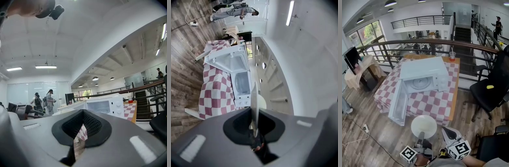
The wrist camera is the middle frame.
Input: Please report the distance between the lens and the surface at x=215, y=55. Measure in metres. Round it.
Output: 0.19 metres.
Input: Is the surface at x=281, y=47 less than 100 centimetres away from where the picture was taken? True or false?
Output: False.
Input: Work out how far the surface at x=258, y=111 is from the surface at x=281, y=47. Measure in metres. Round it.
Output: roughly 3.33 metres
